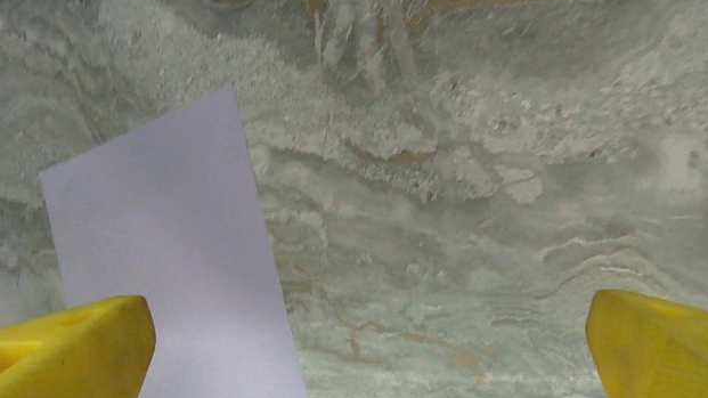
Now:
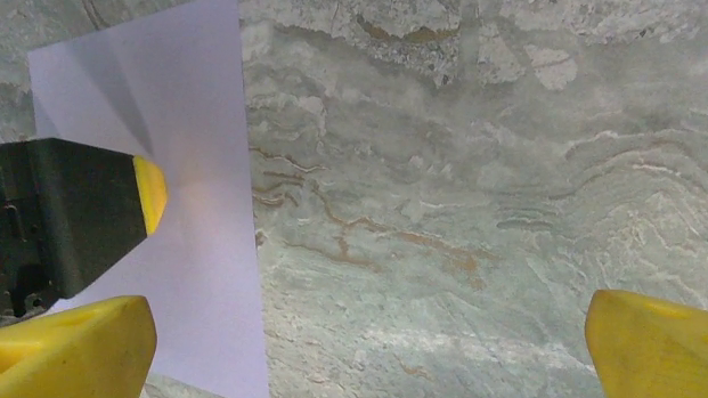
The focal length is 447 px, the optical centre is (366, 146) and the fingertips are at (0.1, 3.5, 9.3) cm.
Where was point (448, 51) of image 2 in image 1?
[429, 171]
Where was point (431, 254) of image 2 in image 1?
[436, 352]
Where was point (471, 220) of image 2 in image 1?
[468, 320]
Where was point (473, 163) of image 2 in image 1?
[463, 269]
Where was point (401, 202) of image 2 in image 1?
[404, 305]
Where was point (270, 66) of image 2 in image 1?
[270, 184]
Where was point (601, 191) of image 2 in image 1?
[577, 290]
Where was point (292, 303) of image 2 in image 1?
out of view
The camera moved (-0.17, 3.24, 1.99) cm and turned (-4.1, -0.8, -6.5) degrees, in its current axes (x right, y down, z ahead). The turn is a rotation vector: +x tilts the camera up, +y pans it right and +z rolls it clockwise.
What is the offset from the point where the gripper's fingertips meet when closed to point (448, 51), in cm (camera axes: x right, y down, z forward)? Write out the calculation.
Match in image 1: (429, 171)
Lens distortion: small
With the camera's turn undone = (429, 171) rotated by (4.1, 0.8, 6.5) degrees = (434, 146)
Parallax in y = 146 - 51 = 95 px
Pixels from centre = 146 - 146 = 0 px
Depth = (focal length · move down - pixels from centre · move ahead) / parallax = (447 · 3.24 - 0 · 1.99) / 95 = (1448.28 - 0) / 95 = 1448.28 / 95 = 15.2 cm
Right of the camera = (x - centre x) · depth / focal length = (448 - 366) · 15.2 / 447 = 2.8 cm
Down from the camera = (y - centre y) · depth / focal length = (51 - 146) · 15.2 / 447 = -3.2 cm
Offset = (right, down, depth) - fingertips = (2.8, -3.2, 15.2) - (0.1, 3.5, 9.3) = (2.7, -6.7, 5.9) cm
Between the fingers? no
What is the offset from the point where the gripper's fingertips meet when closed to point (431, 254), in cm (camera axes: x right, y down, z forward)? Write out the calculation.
Match in image 1: (436, 352)
Lens distortion: small
With the camera's turn undone = (436, 352) rotated by (4.1, 0.8, 6.5) degrees = (419, 321)
Parallax in y = 321 - 254 = 67 px
Pixels from centre = 321 - 146 = 175 px
Depth = (focal length · move down - pixels from centre · move ahead) / parallax = (447 · 3.24 - 175 · 1.99) / 67 = (1448.28 - 348.25) / 67 = 1100.03 / 67 = 16.4 cm
Right of the camera = (x - centre x) · depth / focal length = (431 - 366) · 16.4 / 447 = 2.4 cm
Down from the camera = (y - centre y) · depth / focal length = (254 - 146) · 16.4 / 447 = 4.0 cm
Offset = (right, down, depth) - fingertips = (2.4, 4.0, 16.4) - (0.1, 3.5, 9.3) = (2.3, 0.5, 7.1) cm
Between the fingers? no
